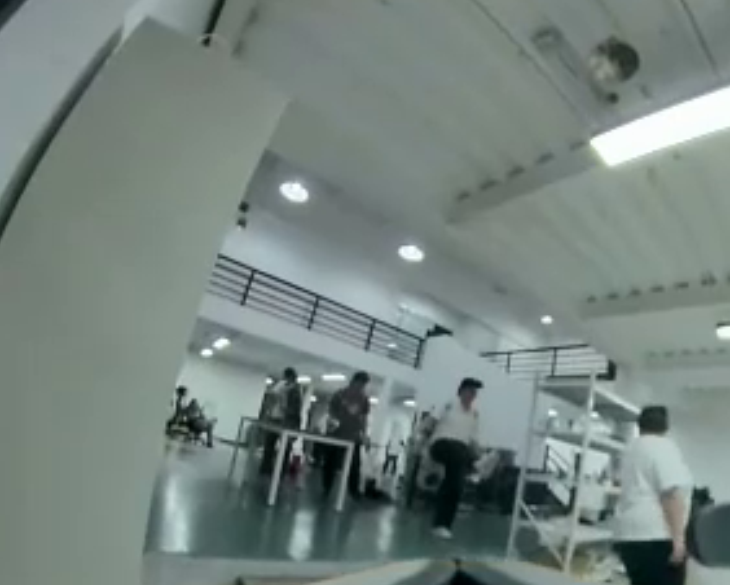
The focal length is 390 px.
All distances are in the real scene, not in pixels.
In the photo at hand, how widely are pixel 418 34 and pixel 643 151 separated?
1139 millimetres

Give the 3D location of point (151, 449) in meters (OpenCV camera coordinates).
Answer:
(-0.407, 0.273, 0.663)

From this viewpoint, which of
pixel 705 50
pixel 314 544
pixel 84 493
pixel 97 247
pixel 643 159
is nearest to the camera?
pixel 84 493

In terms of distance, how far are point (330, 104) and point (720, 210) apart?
8.191ft

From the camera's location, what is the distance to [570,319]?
341.7cm

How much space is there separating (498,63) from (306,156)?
46.57 inches

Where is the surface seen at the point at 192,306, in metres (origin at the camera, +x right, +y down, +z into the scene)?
(-0.338, 0.021, 0.762)

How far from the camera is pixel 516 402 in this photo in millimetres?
3765

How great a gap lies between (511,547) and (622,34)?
3410 mm

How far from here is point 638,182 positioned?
199.7 centimetres

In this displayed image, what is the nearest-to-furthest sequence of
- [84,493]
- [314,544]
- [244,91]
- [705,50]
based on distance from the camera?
1. [84,493]
2. [244,91]
3. [705,50]
4. [314,544]

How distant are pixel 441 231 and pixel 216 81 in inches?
83.87

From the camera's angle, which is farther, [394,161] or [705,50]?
[394,161]

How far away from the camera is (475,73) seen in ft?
5.93

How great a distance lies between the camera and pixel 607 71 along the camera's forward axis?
45.84 inches

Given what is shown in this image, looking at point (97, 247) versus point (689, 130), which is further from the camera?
point (689, 130)

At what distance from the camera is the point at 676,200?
1981 mm

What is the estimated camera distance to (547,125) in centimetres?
191.2

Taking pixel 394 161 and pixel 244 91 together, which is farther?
pixel 394 161

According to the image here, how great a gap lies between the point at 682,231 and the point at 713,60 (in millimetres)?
1352

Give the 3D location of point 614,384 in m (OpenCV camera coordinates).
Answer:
(2.754, 0.954, 3.665)

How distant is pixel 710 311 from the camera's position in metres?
2.69

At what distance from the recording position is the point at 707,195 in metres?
1.83
